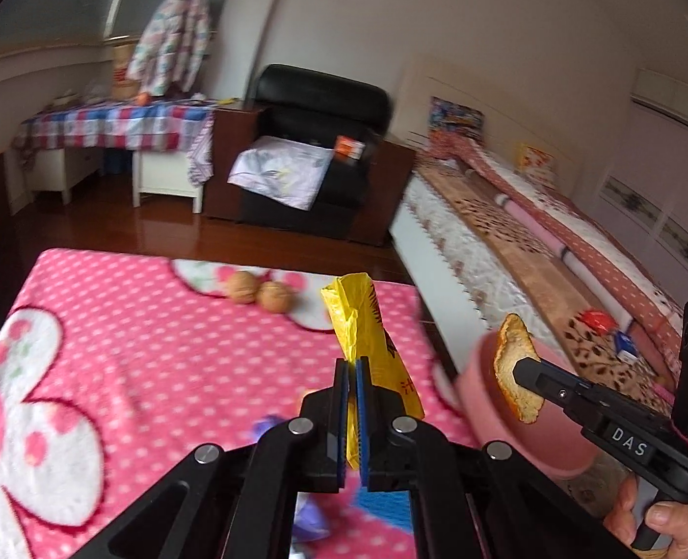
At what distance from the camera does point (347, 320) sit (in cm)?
12.4

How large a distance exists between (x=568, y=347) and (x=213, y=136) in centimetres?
138.6

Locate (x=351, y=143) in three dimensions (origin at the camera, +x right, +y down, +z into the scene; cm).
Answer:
(3.4, -72.0, 149.1)

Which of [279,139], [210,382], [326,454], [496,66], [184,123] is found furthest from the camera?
[496,66]

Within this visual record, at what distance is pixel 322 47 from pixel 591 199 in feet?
8.860

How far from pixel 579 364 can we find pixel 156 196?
6.119 feet

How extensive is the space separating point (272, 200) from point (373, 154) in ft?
1.639

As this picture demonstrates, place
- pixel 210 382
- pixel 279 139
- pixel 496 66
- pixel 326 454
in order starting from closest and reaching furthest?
pixel 326 454, pixel 210 382, pixel 279 139, pixel 496 66

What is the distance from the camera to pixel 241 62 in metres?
1.360

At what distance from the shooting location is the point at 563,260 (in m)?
0.762

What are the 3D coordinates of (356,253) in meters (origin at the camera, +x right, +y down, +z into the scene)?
(0.056, -0.120, 1.429)

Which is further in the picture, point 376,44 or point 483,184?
point 376,44

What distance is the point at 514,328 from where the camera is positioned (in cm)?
16.2

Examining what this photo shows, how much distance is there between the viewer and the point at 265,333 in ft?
0.964

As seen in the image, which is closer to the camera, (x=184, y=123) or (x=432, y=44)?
(x=184, y=123)

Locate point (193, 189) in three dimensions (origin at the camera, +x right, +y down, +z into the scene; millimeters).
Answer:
(-714, -429, 1264)

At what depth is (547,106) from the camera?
160.8 centimetres

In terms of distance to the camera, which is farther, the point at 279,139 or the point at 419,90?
the point at 419,90

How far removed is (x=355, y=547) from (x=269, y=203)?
1.314 metres

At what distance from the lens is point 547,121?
167.3 cm

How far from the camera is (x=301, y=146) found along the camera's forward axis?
4.412 feet

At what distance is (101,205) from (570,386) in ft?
5.973

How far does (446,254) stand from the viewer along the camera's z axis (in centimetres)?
100.4
